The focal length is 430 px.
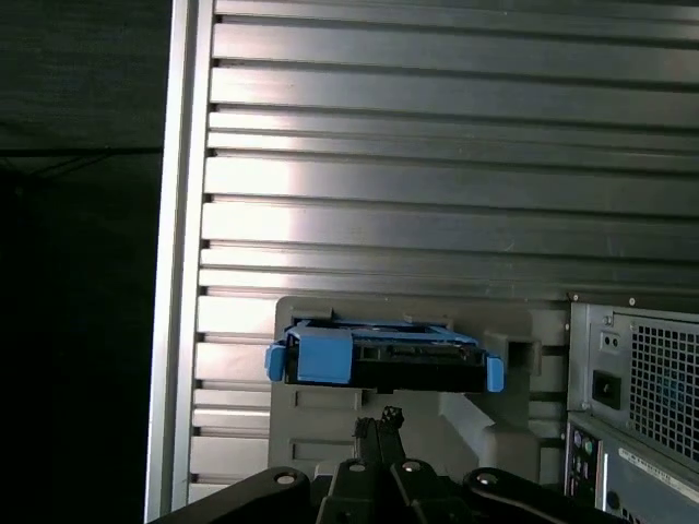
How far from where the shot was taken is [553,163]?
1.238 ft

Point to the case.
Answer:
(643, 370)

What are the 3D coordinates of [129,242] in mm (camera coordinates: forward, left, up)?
(1170, 600, 65)

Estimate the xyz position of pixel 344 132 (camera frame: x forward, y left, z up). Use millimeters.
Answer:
(374, 4, 116)

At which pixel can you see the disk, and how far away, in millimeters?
[381, 361], 215 millimeters

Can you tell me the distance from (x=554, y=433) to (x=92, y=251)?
3.938 feet

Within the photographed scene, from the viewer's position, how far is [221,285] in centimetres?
36.9

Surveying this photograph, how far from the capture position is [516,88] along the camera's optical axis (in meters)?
0.378

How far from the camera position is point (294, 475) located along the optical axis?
0.109 m

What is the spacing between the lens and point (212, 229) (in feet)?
1.213

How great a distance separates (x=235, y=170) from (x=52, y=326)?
1.082 meters

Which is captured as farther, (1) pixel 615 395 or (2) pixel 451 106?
(2) pixel 451 106

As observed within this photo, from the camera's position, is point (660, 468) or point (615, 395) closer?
point (660, 468)

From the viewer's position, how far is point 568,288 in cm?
37.4

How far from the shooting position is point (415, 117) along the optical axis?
376 millimetres

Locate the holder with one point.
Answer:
(317,415)

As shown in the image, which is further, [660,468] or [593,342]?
[593,342]

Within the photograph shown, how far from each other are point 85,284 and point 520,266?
1.172 meters

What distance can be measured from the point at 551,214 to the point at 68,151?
3.582ft

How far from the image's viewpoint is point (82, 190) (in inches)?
46.18
